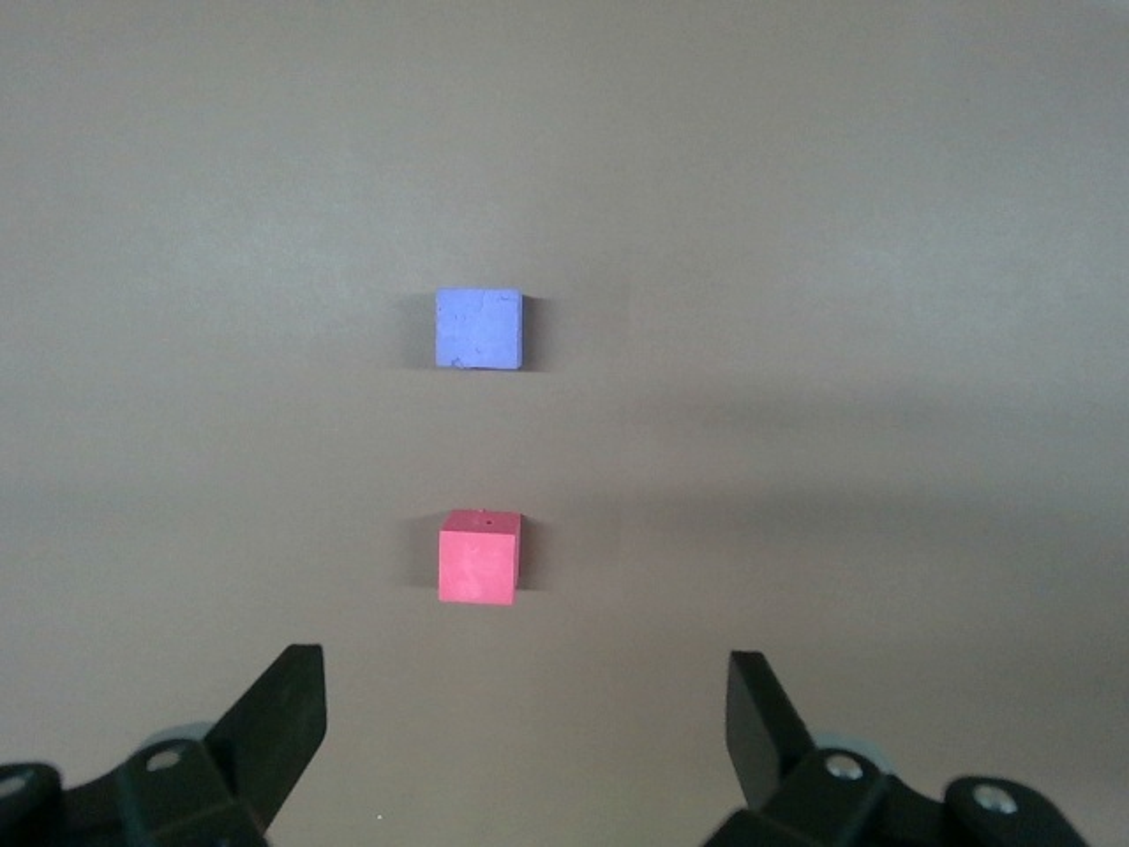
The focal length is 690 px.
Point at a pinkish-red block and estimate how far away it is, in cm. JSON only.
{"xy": [480, 542], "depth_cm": 53.8}
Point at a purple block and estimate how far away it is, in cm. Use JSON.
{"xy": [477, 318], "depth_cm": 51.3}
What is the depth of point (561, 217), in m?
0.556
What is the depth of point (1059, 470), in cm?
59.1
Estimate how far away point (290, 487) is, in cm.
58.9
